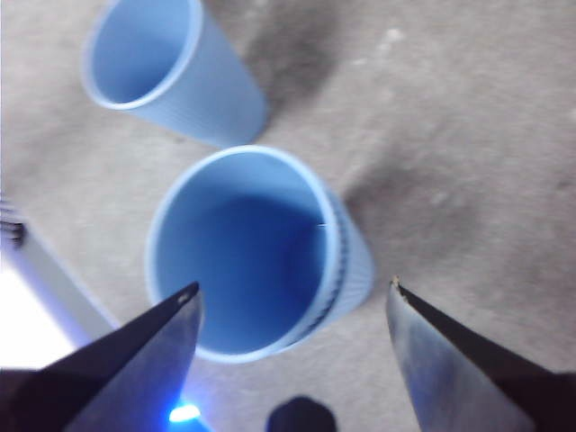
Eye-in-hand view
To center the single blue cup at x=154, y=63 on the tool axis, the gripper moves 9.7 cm left and 6.8 cm up.
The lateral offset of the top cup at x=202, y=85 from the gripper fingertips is 5.3 cm left.
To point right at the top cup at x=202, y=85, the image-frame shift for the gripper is up.
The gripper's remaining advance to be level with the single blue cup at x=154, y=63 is 18.5 cm.
